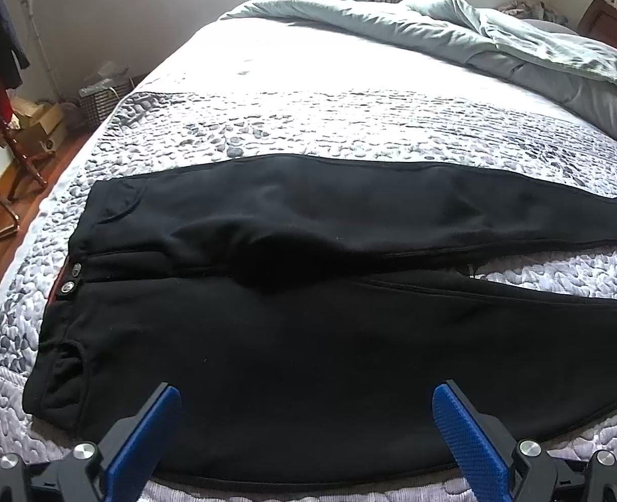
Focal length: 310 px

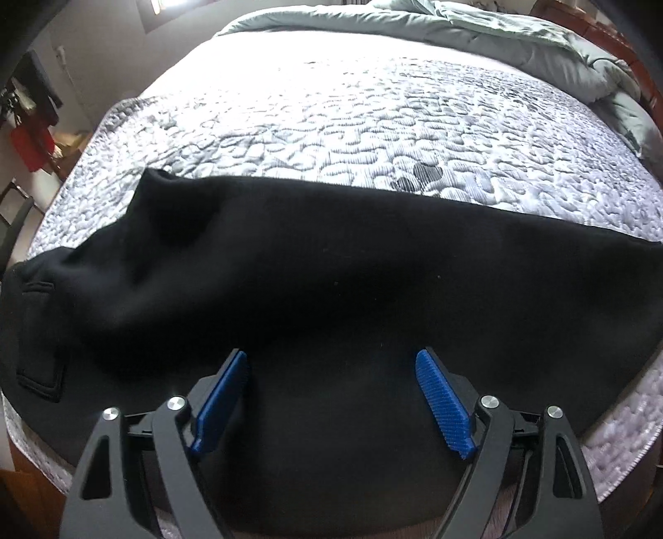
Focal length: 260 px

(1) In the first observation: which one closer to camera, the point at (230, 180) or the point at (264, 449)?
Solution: The point at (264, 449)
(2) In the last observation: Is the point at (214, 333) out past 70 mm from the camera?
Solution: Yep
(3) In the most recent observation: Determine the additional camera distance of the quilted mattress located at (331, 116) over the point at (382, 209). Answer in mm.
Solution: 91 mm
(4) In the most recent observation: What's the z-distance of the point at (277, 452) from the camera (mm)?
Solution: 95 mm
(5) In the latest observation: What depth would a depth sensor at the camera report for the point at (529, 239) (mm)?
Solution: 126 mm
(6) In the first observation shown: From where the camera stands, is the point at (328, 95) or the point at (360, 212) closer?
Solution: The point at (360, 212)
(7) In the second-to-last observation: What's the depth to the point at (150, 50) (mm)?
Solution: 1588 mm
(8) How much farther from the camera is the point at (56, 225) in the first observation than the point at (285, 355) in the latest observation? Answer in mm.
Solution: 254 mm
